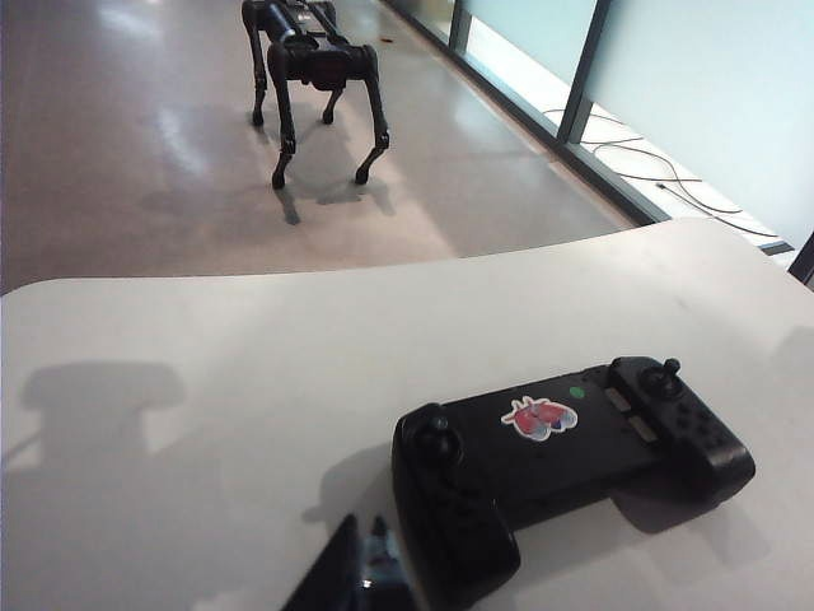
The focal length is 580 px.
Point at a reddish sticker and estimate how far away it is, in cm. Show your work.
Location: (536, 419)
Edges: (512, 409), (566, 429)
Size in the image = √((566 − 512)² + (429 − 409)²) = 58 px
Physical size ≈ 3.6 cm
Depth = focal length × physical size / size in the image = 580 × 3.6 / 58 = 36.0 cm
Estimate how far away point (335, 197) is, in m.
1.929
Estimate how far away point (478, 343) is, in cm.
46.3
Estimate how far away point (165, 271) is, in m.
1.539
